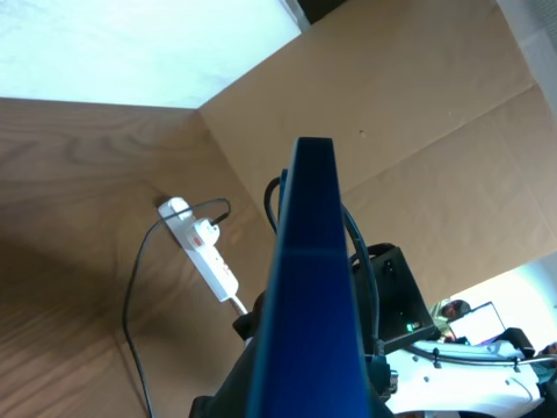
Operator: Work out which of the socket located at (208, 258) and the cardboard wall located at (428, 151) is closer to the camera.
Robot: socket
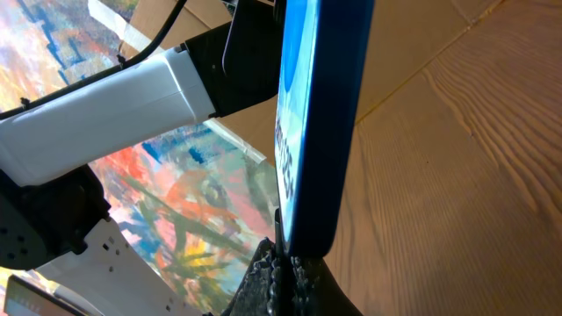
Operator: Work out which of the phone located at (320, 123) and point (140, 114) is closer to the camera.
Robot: phone located at (320, 123)
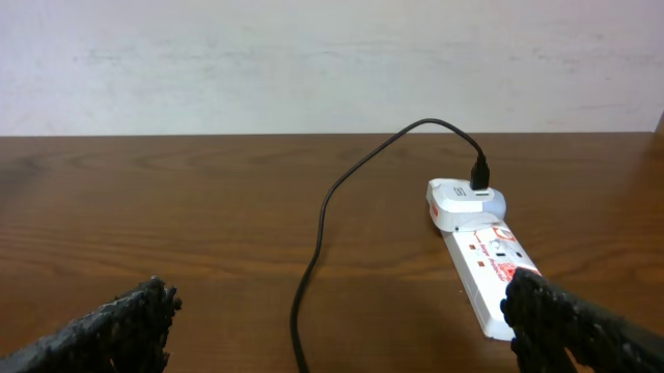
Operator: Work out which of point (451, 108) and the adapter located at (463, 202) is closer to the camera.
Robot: adapter located at (463, 202)
